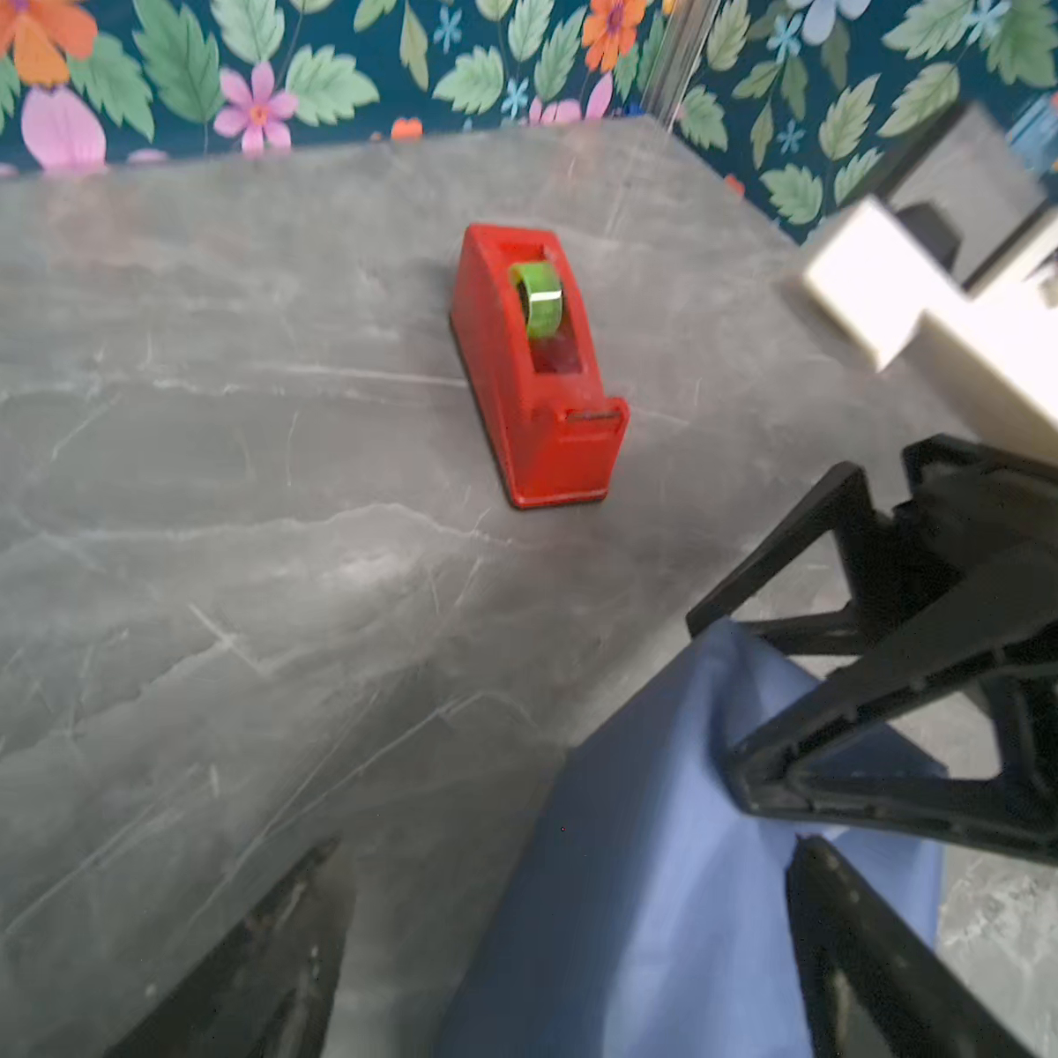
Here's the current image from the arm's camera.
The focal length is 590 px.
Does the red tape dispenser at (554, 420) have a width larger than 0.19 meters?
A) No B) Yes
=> A
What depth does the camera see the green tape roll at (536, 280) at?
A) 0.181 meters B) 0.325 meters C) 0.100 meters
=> B
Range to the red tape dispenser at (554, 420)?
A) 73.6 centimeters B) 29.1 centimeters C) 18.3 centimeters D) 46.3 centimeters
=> B
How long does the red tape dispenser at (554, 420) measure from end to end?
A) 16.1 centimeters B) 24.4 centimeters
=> A
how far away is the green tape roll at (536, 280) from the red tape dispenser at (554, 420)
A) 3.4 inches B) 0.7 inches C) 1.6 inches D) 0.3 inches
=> A
